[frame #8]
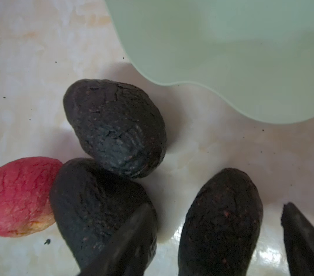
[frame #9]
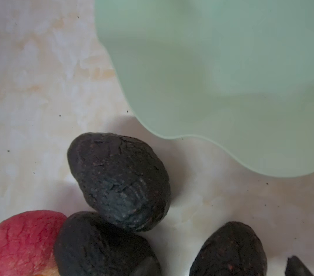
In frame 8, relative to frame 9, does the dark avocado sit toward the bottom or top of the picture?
top

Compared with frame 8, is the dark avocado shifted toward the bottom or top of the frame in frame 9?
bottom

